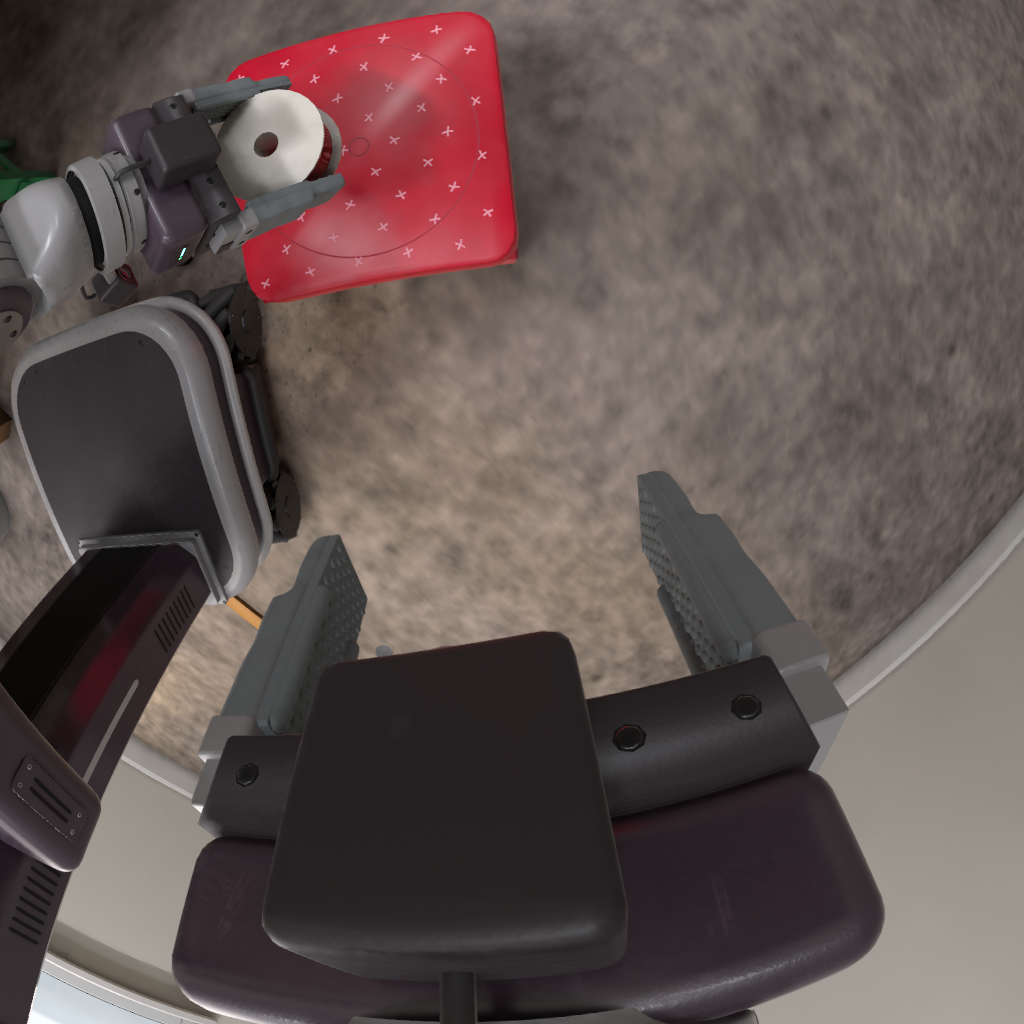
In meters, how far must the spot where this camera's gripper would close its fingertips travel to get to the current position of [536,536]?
0.762

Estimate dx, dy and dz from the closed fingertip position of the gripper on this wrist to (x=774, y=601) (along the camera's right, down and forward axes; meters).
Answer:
(0.060, 0.009, -0.067)

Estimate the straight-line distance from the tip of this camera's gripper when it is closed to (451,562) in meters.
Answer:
0.790

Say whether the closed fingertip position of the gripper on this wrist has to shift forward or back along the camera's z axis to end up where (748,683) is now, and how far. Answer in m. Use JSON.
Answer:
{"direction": "back", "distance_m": 0.092}

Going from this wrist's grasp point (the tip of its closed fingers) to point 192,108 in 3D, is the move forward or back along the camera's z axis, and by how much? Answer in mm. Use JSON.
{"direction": "forward", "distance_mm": 27}

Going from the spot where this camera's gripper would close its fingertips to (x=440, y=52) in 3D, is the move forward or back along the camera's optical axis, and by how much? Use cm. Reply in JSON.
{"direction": "forward", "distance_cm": 15.3}

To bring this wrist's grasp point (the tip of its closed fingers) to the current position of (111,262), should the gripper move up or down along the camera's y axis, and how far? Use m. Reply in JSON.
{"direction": "up", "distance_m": 0.139}

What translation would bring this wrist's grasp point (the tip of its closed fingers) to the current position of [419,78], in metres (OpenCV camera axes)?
(-0.078, -0.402, 0.166)

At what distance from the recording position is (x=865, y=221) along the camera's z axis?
629 millimetres

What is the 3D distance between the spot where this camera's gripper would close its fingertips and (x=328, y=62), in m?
0.480

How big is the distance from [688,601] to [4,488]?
1465mm

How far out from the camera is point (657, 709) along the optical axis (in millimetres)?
66

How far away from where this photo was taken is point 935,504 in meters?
0.948

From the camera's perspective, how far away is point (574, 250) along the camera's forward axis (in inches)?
26.37

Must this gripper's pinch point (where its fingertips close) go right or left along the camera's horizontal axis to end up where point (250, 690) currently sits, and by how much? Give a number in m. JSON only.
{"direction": "left", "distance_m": 0.052}

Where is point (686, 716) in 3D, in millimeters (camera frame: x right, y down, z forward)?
(25, 29, 64)

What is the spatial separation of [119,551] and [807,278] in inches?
46.66

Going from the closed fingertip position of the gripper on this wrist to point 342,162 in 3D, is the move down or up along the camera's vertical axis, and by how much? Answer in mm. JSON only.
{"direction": "up", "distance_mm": 331}

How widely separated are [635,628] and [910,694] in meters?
0.901

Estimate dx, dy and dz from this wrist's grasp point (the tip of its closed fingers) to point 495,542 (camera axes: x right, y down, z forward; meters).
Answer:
(-0.025, 0.047, 0.760)
